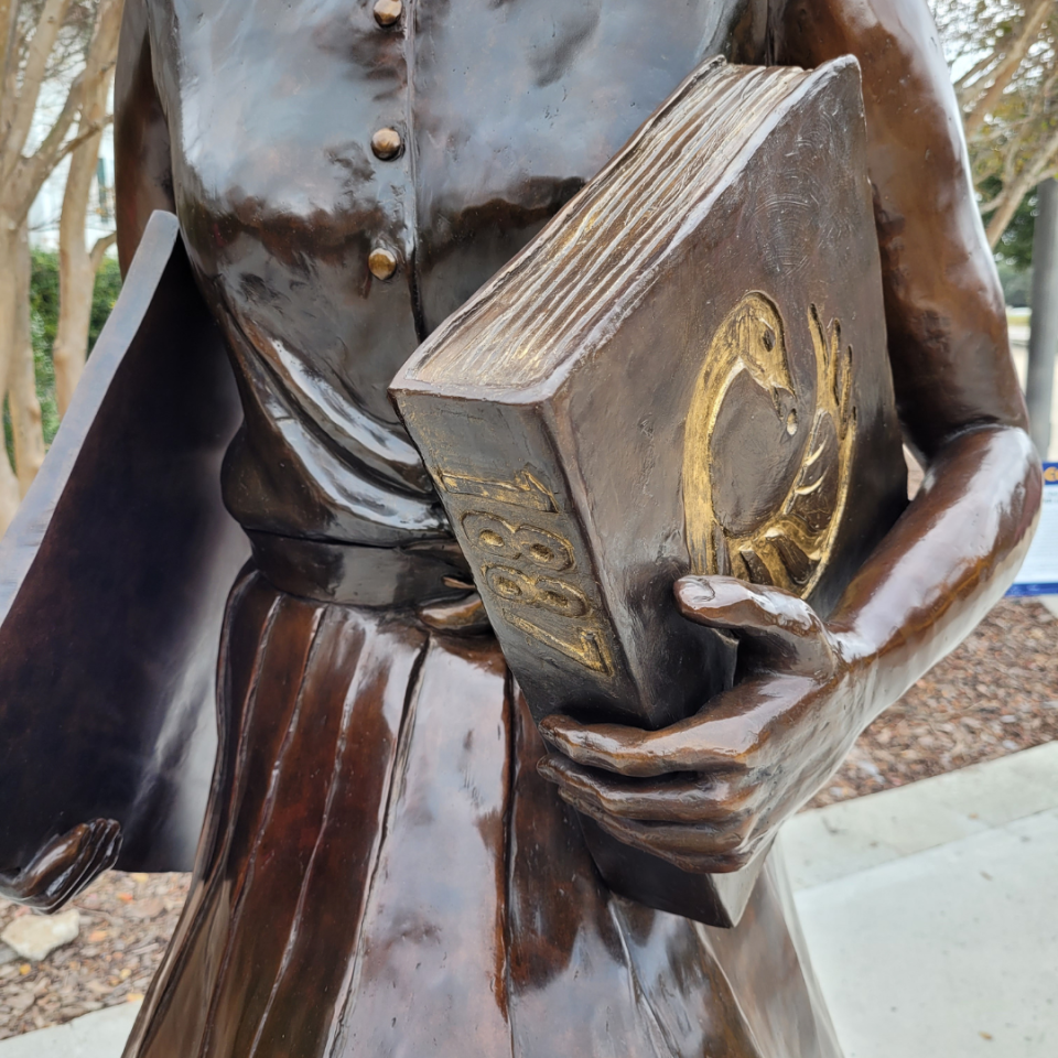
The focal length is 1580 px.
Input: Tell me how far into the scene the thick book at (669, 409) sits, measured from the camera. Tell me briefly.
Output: Depth: 730 mm.
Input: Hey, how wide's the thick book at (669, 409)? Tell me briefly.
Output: roughly 236 mm
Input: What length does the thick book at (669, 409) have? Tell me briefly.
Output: Roughly 390 mm at its longest.
